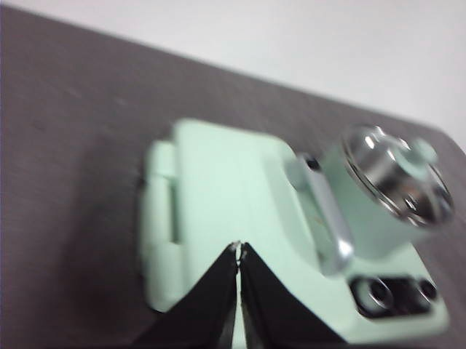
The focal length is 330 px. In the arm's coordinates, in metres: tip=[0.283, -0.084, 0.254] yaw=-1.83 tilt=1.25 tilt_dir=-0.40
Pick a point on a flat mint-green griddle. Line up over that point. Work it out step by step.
Flat mint-green griddle: pixel (219, 197)
Going straight down, the gripper lands: below the picture
Offset right in the picture ≈ 0.031 m
Offset up in the picture ≈ 0.163 m
Picture right, in the arm's axes = (cos(yaw), sin(yaw)) = (cos(-1.83), sin(-1.83)) = (-0.256, -0.967)
Picture up, in the arm's axes = (-sin(yaw), cos(yaw)) = (0.967, -0.256)
Move = offset right × picture right + offset up × picture up = 0.031 × (-0.256, -0.967) + 0.163 × (0.967, -0.256) = (0.150, -0.072) m
Goal = tip + move = (0.283, -0.084) + (0.150, -0.072) = (0.433, -0.156) m
Length of the move = √(0.150² + (-0.072)²) = 0.166 m
Lined up before moving (within 0.02 m)? 0.166 ≥ 0.02, so no
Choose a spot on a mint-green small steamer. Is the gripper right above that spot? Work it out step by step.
Mint-green small steamer: pixel (364, 211)
Going straight down, the gripper lands: below the picture
Offset right in the picture ≈ 0.188 m
Offset up in the picture ≈ 0.176 m
Picture right, in the arm's axes = (cos(yaw), sin(yaw)) = (cos(-1.83), sin(-1.83)) = (-0.256, -0.967)
Picture up, in the arm's axes = (-sin(yaw), cos(yaw)) = (0.967, -0.256)
Move = offset right × picture right + offset up × picture up = 0.188 × (-0.256, -0.967) + 0.176 × (0.967, -0.256) = (0.122, -0.227) m
Goal = tip + move = (0.283, -0.084) + (0.122, -0.227) = (0.405, -0.311) m
Length of the move = √(0.122² + (-0.227)²) = 0.258 m
Lined up (within 0.02 m)? 0.258 ≥ 0.02, so no
